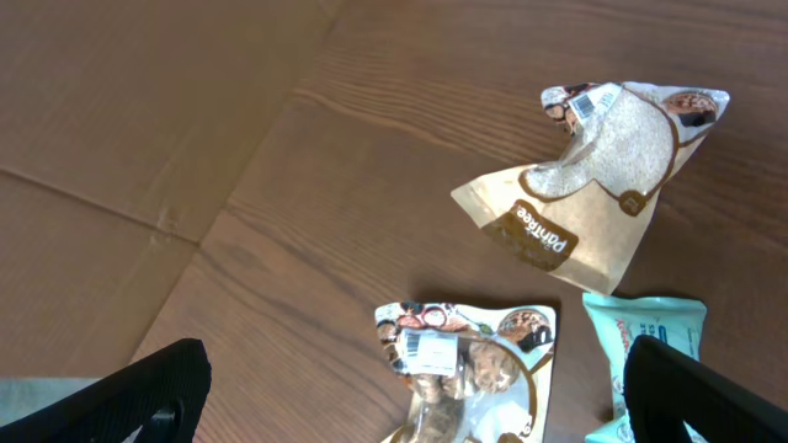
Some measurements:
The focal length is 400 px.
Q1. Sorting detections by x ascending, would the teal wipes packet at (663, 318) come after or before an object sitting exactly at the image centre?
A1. After

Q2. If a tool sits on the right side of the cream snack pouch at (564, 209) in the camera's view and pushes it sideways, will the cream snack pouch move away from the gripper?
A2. No

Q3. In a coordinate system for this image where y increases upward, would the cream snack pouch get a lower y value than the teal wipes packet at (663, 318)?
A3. No

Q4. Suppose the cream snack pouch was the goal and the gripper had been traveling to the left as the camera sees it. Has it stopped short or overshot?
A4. Overshot

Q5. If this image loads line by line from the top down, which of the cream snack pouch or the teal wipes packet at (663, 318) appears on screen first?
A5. The cream snack pouch

